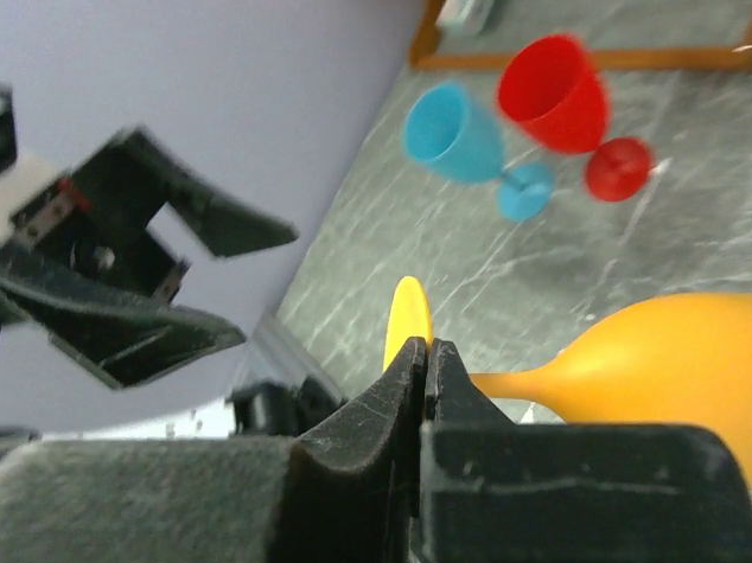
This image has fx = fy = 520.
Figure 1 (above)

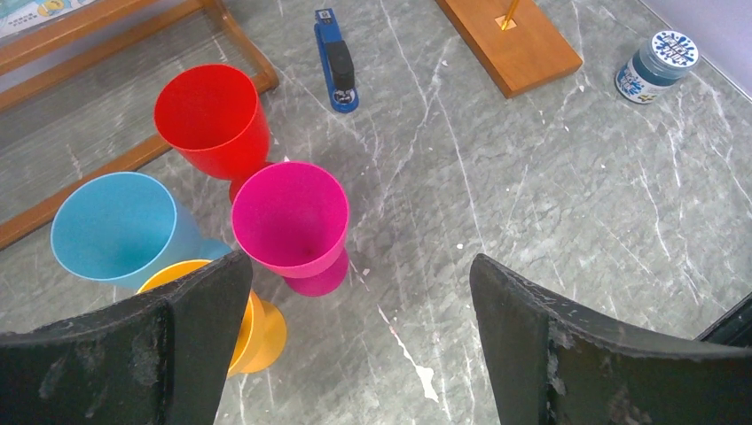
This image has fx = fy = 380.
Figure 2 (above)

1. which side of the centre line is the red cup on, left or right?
Left.
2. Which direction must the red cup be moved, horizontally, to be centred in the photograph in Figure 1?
Left.
